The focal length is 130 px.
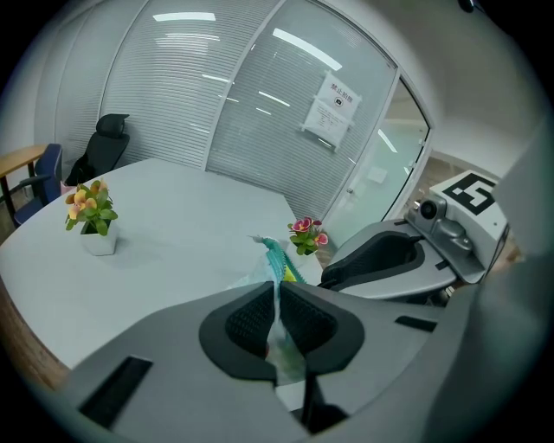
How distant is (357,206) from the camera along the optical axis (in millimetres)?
1938

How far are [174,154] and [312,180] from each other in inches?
40.58

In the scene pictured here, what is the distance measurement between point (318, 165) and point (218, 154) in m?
0.735

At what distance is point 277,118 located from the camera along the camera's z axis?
728 millimetres

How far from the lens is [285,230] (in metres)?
0.550

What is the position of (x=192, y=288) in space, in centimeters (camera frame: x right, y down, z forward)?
(-16.6, 13.6, 21.5)

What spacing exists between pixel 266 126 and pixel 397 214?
1.943 m

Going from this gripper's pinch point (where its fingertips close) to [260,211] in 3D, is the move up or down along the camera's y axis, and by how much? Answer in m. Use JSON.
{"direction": "up", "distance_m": 0.093}

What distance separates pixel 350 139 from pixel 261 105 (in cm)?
71.5

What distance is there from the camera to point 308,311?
2.84 inches

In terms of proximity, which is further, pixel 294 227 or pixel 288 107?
pixel 288 107

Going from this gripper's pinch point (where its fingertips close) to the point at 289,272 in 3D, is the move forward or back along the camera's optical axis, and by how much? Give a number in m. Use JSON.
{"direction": "forward", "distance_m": 0.026}

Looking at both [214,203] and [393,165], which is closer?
[214,203]

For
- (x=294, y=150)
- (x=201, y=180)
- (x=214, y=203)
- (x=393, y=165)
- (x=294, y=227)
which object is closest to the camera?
(x=294, y=227)

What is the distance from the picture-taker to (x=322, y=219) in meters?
1.240

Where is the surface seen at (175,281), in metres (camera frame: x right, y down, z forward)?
(-0.201, 0.123, 0.207)

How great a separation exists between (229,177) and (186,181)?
0.337 metres

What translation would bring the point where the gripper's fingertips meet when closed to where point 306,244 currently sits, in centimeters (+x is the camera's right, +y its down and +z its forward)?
(7.1, 1.1, 22.3)

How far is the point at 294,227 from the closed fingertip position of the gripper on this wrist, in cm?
26.1

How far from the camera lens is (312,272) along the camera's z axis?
39.4cm

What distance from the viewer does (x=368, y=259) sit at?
4.18 inches

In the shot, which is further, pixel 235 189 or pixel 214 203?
pixel 235 189

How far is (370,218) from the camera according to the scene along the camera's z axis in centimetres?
170.8

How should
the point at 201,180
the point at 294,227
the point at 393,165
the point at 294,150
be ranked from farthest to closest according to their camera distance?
the point at 393,165
the point at 294,150
the point at 201,180
the point at 294,227

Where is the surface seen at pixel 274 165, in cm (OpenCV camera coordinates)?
(-1.2, -38.6, 88.7)

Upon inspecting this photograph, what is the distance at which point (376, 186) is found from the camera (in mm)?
1661

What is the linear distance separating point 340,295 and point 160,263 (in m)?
0.327
